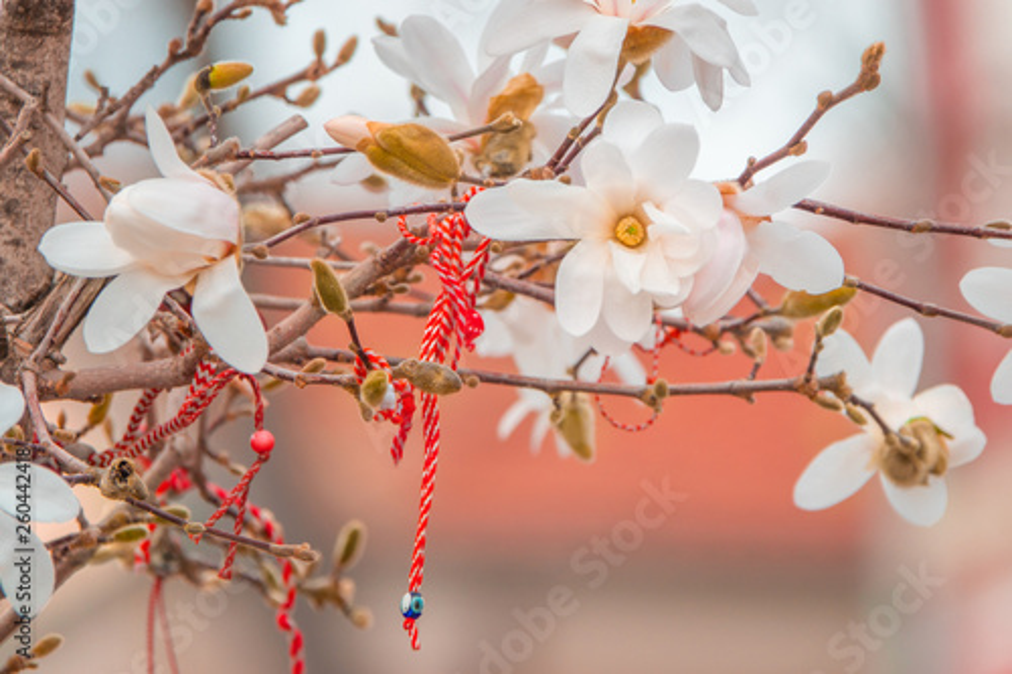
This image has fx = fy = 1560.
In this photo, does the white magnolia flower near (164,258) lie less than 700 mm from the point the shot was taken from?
yes
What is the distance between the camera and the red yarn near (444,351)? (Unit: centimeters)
56.9
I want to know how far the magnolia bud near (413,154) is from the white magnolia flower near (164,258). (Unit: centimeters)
9.9
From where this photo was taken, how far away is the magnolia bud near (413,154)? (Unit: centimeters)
54.6
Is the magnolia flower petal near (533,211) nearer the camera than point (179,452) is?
yes
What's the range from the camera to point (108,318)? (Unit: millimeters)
509
